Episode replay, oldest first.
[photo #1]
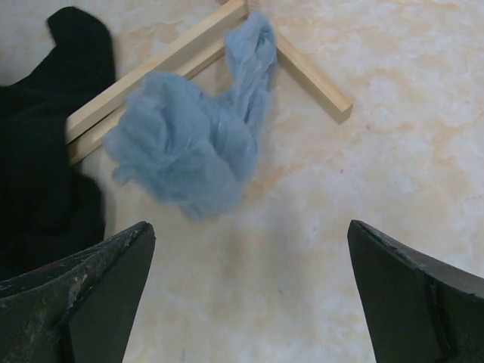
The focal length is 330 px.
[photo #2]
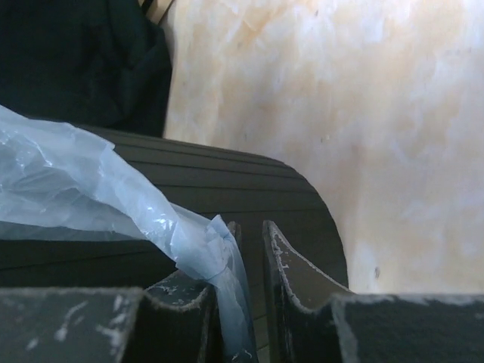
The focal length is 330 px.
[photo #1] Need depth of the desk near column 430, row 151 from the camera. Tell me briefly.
About 10.4 inches from the camera.
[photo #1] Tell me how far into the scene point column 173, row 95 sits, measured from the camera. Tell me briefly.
Looks like 8.7 inches.
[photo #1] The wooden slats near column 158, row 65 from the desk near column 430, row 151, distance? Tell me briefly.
approx 9.6 inches
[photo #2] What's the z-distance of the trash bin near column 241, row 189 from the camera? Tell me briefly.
Estimated at 7.5 inches.
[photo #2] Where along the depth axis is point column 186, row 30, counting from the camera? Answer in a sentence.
Point column 186, row 30 sits about 14.6 inches away.
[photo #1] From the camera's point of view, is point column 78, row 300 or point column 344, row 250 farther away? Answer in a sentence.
Point column 344, row 250 sits farther back.
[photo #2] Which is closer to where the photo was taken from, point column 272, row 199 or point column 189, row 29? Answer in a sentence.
Point column 272, row 199 is in front.
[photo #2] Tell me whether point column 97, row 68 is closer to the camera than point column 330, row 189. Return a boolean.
False
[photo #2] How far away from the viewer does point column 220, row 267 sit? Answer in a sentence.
That's 3.8 inches.
